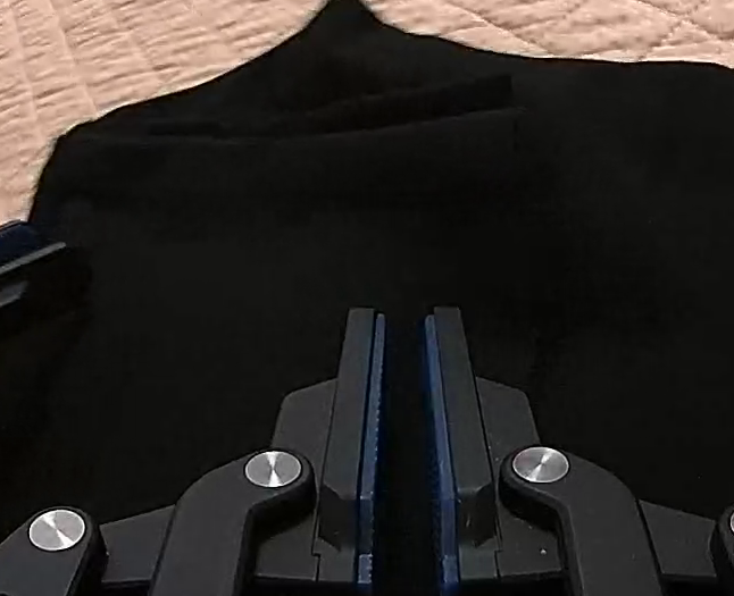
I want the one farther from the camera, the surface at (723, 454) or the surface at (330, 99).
The surface at (330, 99).
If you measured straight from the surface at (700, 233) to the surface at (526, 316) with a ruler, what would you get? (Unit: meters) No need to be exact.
Around 0.04 m.
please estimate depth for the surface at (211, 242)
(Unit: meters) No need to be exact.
Around 0.18 m.
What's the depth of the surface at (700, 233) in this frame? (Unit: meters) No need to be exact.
Around 0.12 m.
